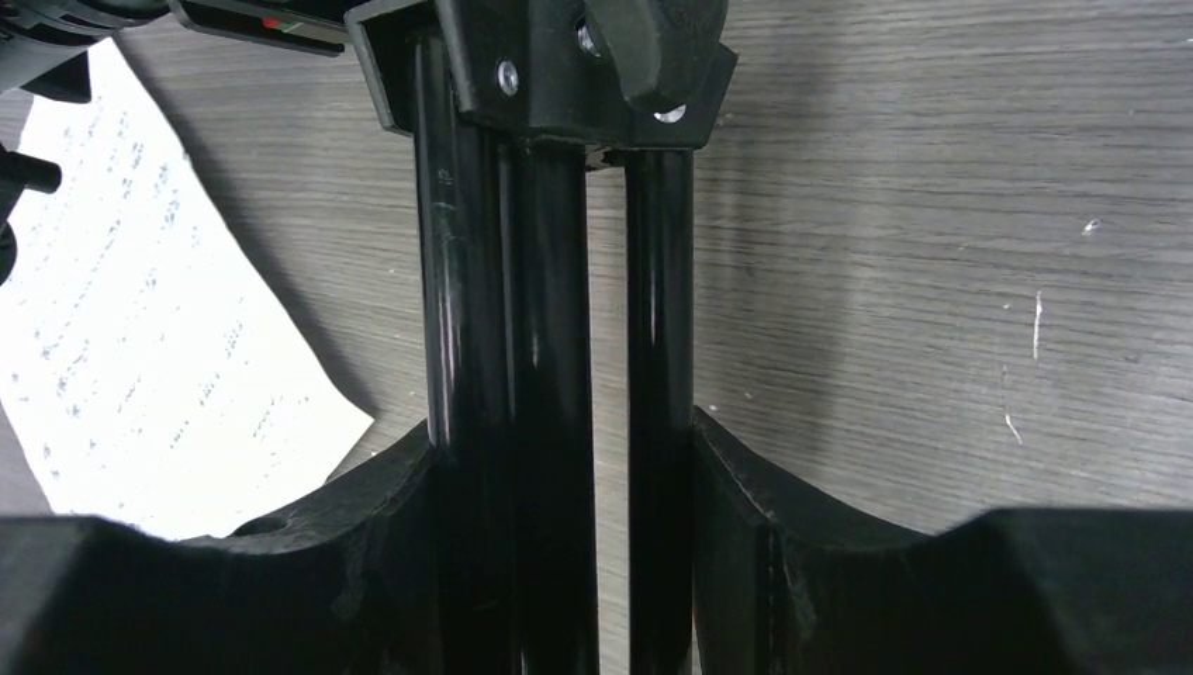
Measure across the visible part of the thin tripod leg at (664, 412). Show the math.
Real size: about 1.2 cm
Edge pixels: (629, 412), (692, 412)
Size in the image = 692 - 629 = 63 px
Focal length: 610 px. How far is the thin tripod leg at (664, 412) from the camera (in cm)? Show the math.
Depth = focal length * real size / size in the image = 610 * 1.2 / 63 = 11.6 cm
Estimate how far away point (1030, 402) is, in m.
0.148
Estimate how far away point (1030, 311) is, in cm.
14.6
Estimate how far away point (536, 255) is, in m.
0.103
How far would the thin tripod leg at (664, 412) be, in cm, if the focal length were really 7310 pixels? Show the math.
Depth = focal length * real size / size in the image = 7310 * 1.2 / 63 = 139.2 cm
